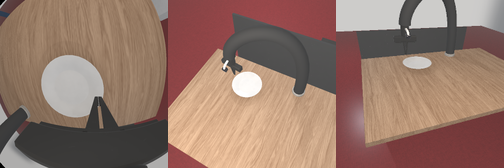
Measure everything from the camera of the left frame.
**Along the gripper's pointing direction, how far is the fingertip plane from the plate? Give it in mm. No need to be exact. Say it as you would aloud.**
Ninety-five millimetres

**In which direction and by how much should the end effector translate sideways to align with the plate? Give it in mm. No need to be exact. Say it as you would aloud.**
Eighty-three millimetres to the left

